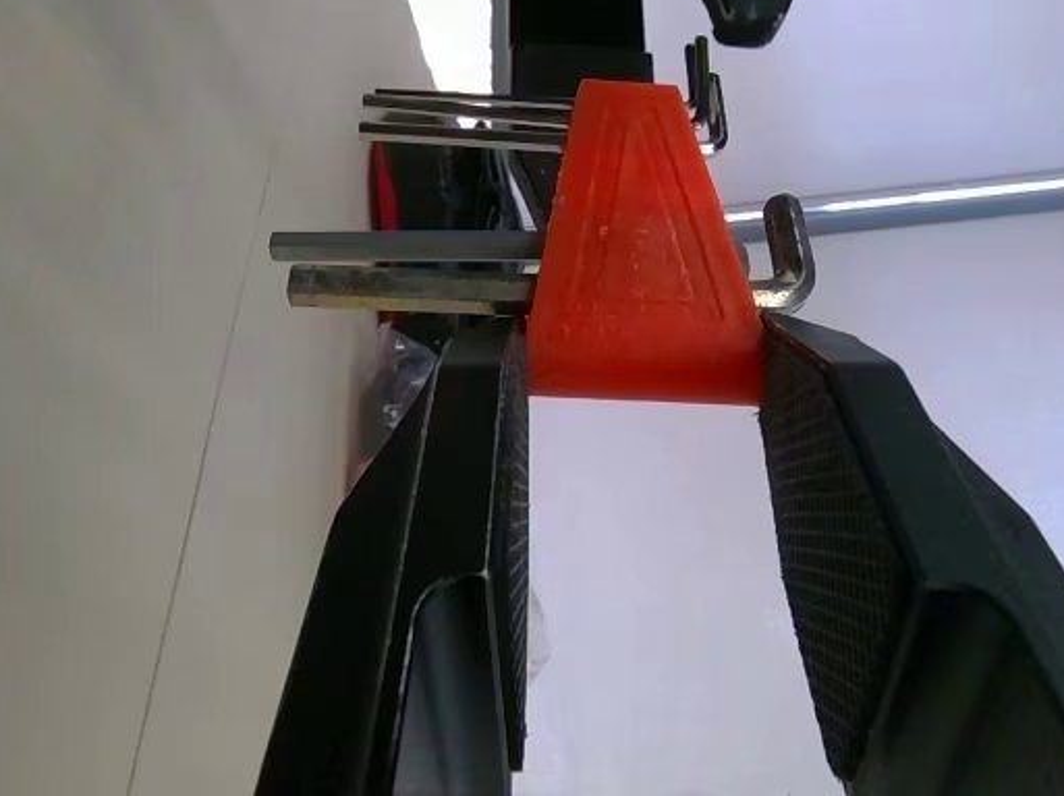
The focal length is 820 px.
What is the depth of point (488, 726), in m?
0.07
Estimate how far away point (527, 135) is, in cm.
13.5
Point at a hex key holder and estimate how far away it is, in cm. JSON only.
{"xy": [646, 247], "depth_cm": 10.2}
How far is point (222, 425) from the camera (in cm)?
34.1
